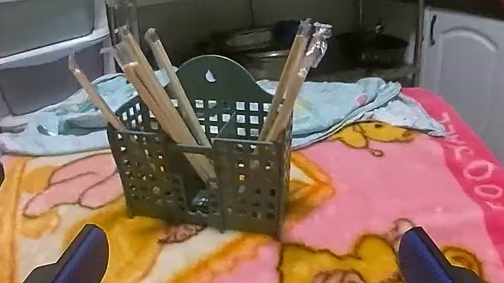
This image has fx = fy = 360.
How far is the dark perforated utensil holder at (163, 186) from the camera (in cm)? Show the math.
True size: about 17.5 cm
Opposite edges: (189, 222), (210, 55)
Size in pixels = sqrt((210 - 189)^2 + (222 - 55)^2) = 168 px
Distance = focal length * true size / size in pixels = 360 * 17.5 / 168 = 37.5 cm
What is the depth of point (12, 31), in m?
0.701
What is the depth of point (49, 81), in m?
0.807
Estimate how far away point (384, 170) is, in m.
0.445
